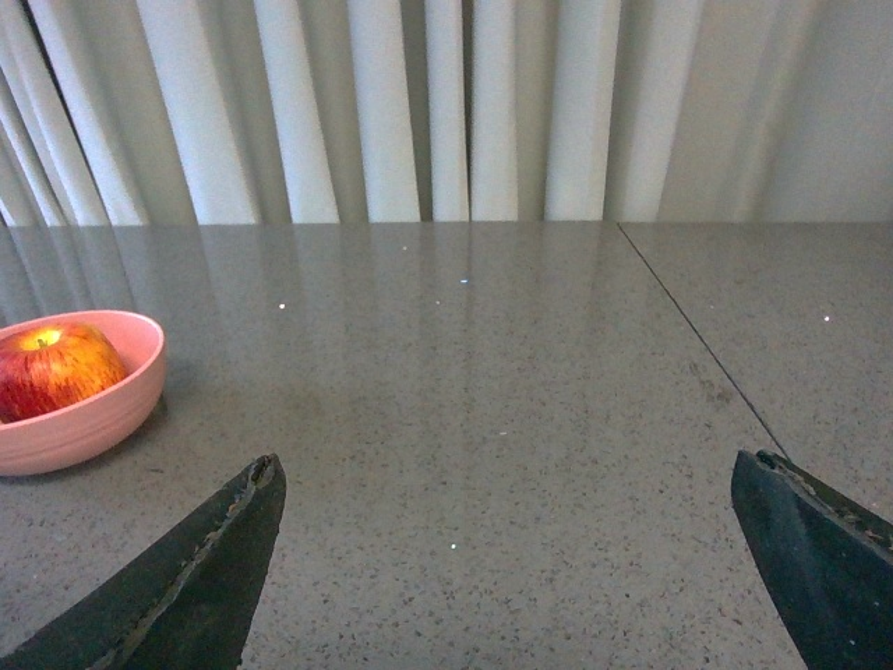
From the hand's current position, the apple at (57,363) is to the left.
The approach-axis offset between the TCP and the bowl at (53,440) is 0.151 meters.
The forward offset of the apple at (57,363) from the gripper's fingertips along the gripper's axis is 0.196 meters.
To line up with the bowl at (53,440), the gripper must shift left.
